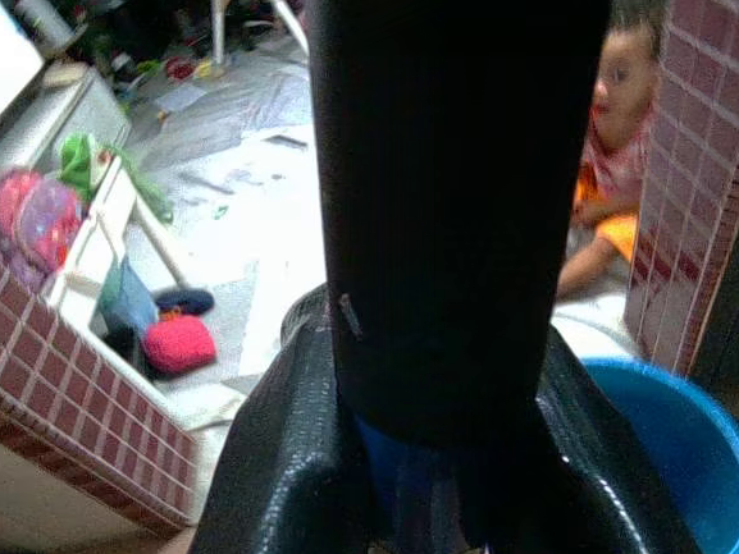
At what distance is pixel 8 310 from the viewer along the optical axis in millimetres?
694

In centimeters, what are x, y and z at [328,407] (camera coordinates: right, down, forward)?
(-0.5, 1.5, 6.0)

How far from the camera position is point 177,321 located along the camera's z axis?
1215mm

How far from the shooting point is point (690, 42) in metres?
0.555

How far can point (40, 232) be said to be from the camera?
878 mm

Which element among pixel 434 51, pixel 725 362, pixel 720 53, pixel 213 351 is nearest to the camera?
pixel 434 51

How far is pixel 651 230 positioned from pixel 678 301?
0.108m

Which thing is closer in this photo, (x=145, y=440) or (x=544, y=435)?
(x=544, y=435)

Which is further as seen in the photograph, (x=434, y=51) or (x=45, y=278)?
(x=45, y=278)

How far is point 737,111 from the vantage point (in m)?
0.513

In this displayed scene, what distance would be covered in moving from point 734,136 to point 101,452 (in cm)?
91.7

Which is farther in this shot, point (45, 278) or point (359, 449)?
point (45, 278)

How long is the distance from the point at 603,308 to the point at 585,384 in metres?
1.040

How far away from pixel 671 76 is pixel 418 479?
69.5 cm

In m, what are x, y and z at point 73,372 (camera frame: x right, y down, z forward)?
(-0.449, 0.146, 0.780)

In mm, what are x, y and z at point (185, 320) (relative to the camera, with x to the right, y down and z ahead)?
(-437, 103, 1222)

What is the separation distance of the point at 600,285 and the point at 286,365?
1093 mm

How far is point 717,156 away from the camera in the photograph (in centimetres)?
56.0

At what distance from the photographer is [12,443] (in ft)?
2.312

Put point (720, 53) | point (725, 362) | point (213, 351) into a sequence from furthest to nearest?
point (213, 351)
point (725, 362)
point (720, 53)

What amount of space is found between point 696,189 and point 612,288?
1.472ft

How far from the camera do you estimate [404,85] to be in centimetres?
5.1

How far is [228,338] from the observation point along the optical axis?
1.237 metres
